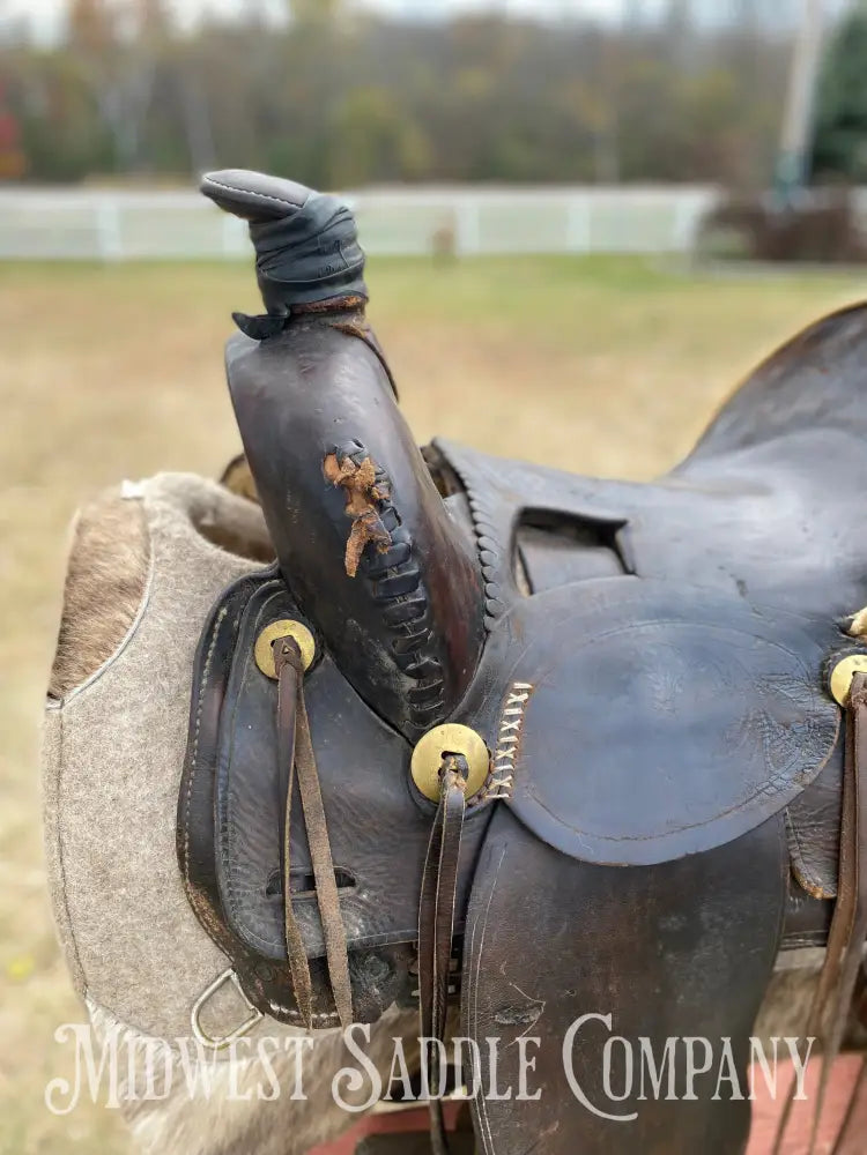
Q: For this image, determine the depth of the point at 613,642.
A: About 60.0 cm.
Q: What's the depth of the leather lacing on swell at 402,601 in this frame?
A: About 53.4 cm.
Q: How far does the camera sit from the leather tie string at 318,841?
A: About 55.9 cm.
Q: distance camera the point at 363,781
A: About 57.3 cm.
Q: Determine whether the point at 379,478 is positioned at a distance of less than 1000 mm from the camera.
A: Yep.
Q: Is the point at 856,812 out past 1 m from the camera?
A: Nope.
